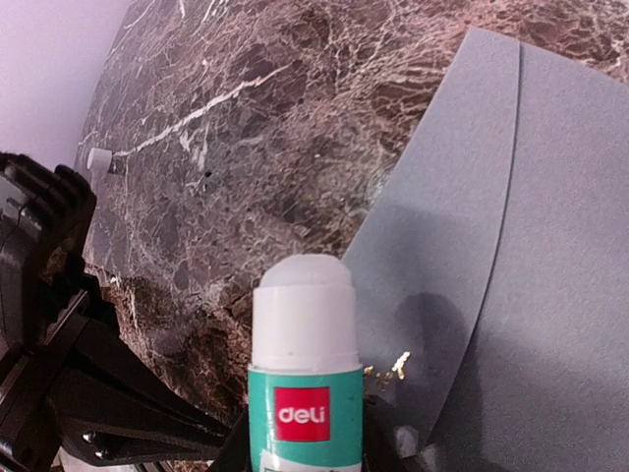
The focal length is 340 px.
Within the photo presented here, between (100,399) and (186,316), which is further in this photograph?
(186,316)

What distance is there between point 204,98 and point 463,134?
0.153 metres

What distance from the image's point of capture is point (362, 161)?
108 millimetres

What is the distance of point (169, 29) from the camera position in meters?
0.261

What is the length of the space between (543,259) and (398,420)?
6.1 centimetres

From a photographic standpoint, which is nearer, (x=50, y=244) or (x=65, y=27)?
(x=50, y=244)

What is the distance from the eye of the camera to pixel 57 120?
1.551 ft

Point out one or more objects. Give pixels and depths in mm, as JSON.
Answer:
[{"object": "green-and-white glue stick", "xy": [305, 374], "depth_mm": 57}]

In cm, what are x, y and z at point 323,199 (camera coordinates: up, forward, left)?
(1.3, 11.6, -0.6)

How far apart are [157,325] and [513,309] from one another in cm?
18.9

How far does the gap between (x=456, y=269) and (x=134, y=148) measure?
0.271 m

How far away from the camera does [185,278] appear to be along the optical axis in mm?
171

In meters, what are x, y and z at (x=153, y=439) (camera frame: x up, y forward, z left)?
(-0.078, 0.105, 0.059)

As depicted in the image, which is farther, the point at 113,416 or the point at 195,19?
the point at 195,19

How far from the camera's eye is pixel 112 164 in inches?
11.79

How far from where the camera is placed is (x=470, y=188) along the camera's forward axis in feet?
0.273

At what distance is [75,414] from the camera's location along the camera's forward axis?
0.089 m

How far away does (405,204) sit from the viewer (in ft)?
0.314
